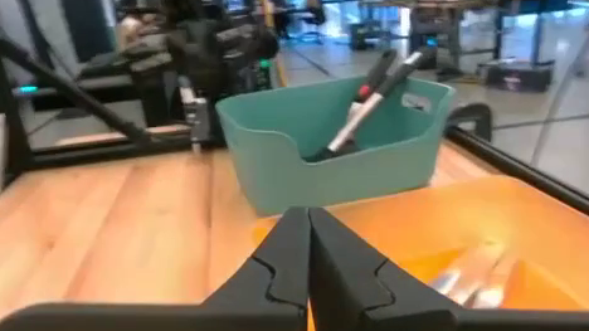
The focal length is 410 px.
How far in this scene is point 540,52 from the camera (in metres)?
4.006

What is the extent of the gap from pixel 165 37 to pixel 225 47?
0.278ft

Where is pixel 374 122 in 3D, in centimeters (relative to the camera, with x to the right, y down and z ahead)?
(11.7, -6.4, 60.9)

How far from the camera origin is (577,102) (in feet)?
10.946

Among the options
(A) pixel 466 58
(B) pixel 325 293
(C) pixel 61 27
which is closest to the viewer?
(B) pixel 325 293

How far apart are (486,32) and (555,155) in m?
2.515

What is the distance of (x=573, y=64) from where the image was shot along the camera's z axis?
406.5 centimetres

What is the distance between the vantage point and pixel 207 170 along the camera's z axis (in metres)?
0.625

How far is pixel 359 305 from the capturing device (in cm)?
6.2

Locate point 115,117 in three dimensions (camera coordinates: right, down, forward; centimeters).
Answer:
(-32.0, -8.5, 70.4)

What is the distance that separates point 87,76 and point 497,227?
1.155 metres

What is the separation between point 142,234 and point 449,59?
15.473 feet

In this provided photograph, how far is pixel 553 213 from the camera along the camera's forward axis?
38.6 cm

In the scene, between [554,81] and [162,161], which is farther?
[554,81]

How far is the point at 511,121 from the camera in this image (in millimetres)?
3057

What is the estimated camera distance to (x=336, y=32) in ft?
17.228

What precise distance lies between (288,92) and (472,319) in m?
0.551

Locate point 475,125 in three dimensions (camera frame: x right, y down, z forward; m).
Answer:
(0.298, -0.067, 0.687)

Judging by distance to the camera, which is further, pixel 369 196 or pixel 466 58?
pixel 466 58

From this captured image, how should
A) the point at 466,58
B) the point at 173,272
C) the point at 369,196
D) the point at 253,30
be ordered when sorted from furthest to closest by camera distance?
the point at 466,58, the point at 253,30, the point at 369,196, the point at 173,272

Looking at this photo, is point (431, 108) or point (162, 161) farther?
point (162, 161)

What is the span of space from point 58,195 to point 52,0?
4.009 metres

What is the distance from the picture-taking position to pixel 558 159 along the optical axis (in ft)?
7.949
